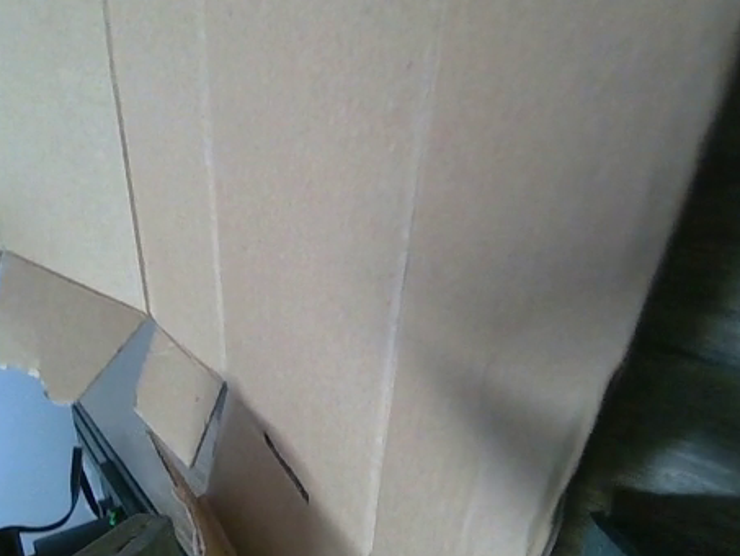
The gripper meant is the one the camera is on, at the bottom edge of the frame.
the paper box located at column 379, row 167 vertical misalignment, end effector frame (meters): 0.049 up
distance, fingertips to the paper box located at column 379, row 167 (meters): 0.062
